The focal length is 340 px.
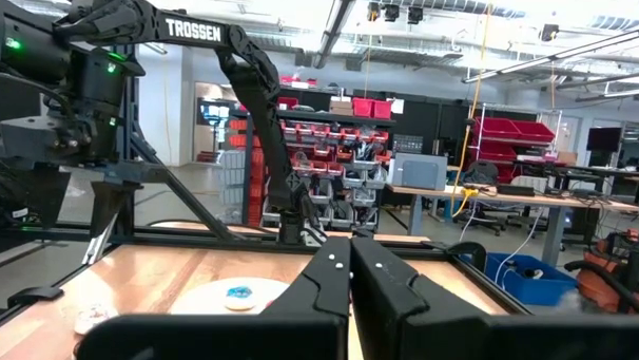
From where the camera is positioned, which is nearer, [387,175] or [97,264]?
[97,264]

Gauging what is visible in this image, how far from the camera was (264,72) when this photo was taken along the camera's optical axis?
58.6 cm

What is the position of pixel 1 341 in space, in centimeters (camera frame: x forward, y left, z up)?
(38.9, 37.4, -19.0)

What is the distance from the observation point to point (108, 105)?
376 mm

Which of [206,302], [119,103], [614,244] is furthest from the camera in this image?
[614,244]

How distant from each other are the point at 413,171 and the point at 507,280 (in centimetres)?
114.9

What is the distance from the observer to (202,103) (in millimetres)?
4824

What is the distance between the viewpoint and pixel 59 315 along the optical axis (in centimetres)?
44.8

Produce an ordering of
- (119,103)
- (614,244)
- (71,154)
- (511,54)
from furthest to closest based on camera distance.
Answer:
(511,54) > (614,244) > (119,103) > (71,154)

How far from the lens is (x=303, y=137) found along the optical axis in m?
2.546

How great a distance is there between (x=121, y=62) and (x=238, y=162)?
2661mm

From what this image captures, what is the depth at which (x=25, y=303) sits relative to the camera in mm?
471

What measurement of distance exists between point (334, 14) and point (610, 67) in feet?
13.633

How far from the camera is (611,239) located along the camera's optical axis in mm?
2599

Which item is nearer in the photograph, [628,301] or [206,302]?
[206,302]

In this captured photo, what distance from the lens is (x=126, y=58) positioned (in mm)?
398

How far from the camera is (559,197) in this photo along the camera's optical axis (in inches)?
108.35

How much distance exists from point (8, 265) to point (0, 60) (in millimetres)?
3260

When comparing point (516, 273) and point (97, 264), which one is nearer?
point (97, 264)

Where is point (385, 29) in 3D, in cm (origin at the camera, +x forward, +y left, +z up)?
(474.9, -91.0, 208.8)

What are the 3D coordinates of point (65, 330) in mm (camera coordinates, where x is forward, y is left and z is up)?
(416, 319, -189)

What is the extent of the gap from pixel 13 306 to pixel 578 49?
6.053 m

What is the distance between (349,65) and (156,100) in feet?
9.291
